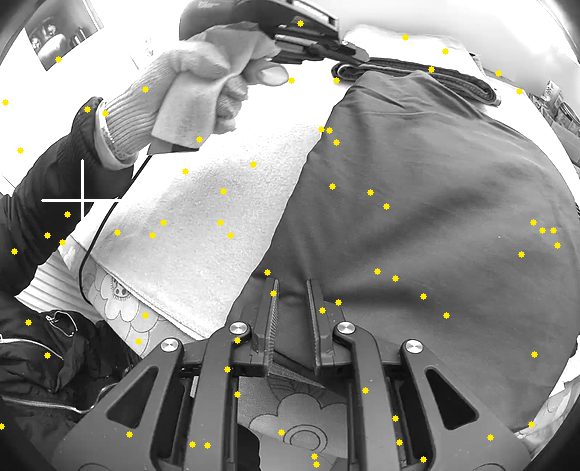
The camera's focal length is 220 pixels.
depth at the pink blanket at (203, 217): 187 mm
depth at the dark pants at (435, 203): 108 mm
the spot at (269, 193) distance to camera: 183 mm
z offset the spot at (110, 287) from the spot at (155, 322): 27 mm
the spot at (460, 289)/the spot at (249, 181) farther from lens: The spot at (249, 181)
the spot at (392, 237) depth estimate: 110 mm
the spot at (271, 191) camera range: 183 mm
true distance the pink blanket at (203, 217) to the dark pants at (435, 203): 178 mm
